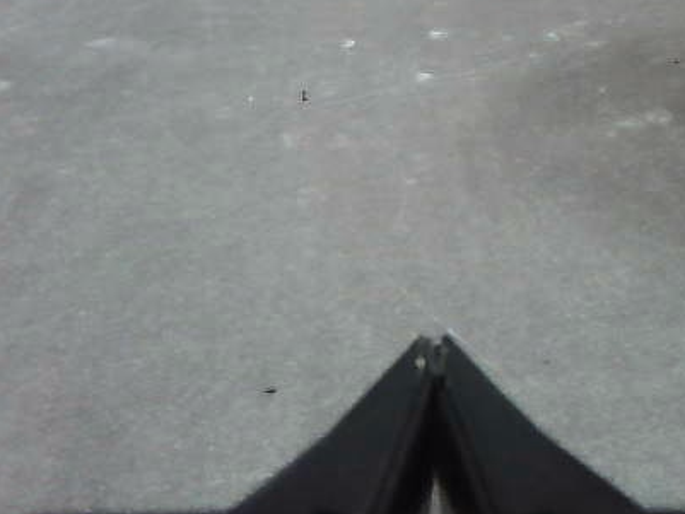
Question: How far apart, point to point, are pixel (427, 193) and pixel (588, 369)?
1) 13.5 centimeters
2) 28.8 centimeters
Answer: 1)

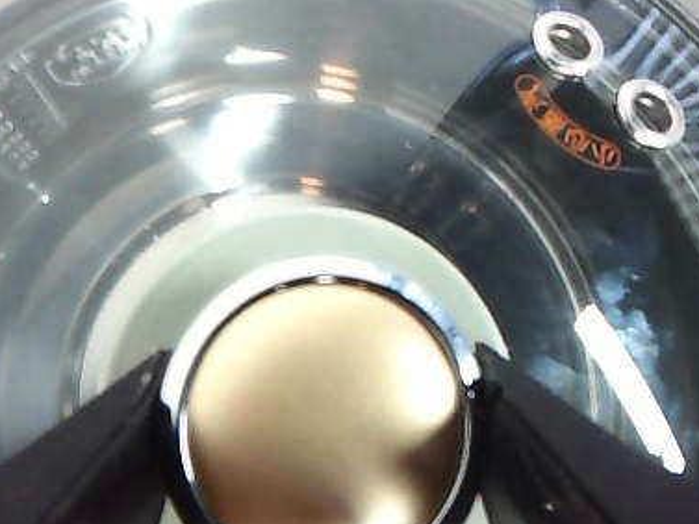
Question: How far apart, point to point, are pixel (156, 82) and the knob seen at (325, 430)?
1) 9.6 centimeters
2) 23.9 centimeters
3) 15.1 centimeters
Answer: 1)

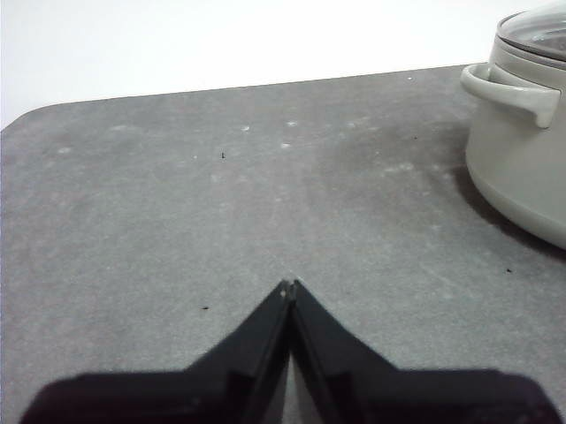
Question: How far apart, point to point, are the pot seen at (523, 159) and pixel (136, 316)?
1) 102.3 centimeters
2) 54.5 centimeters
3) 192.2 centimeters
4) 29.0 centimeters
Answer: 4)

